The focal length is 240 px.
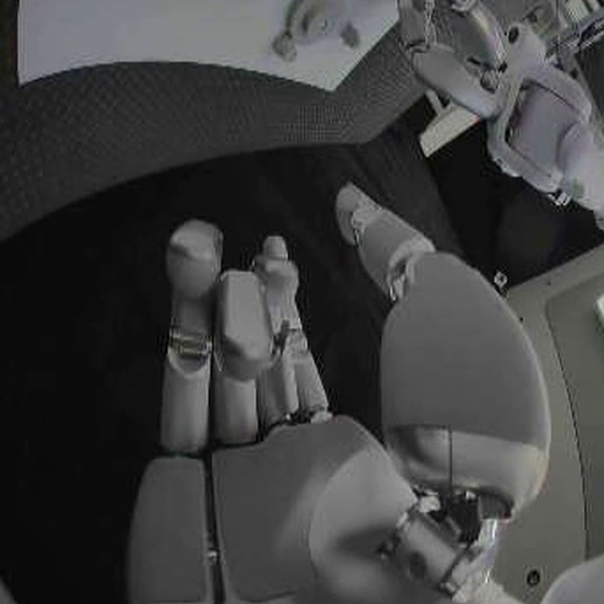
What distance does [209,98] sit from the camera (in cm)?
20.6

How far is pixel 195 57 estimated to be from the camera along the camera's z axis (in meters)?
0.15

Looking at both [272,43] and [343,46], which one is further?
[343,46]

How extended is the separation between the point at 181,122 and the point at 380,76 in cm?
36.1

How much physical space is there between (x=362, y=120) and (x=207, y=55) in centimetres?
46.4

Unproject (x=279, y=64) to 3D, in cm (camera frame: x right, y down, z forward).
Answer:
(-3.2, -21.2, 21.6)

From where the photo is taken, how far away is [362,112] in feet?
1.51

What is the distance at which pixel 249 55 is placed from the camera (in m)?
0.18

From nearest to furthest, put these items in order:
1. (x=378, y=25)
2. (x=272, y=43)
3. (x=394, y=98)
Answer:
(x=272, y=43) < (x=378, y=25) < (x=394, y=98)

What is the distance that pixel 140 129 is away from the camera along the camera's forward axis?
0.590 feet

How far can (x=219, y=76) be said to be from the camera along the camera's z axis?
18.9cm

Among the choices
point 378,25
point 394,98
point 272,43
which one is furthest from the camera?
point 394,98

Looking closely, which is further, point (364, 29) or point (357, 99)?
point (357, 99)

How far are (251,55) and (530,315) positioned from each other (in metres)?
2.92

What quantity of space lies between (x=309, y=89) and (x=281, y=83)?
0.06m

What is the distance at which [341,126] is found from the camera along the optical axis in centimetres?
47.3

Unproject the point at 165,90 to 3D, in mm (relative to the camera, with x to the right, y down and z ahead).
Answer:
(-129, -148, 163)

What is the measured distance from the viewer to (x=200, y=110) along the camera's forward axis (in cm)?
21.4

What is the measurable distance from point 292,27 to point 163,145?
0.549ft

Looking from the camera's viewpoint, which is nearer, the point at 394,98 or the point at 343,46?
the point at 343,46

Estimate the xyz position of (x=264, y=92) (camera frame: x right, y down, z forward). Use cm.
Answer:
(-5.3, -20.5, 24.9)

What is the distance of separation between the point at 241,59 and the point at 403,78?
0.41 metres

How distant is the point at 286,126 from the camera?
13.88 inches
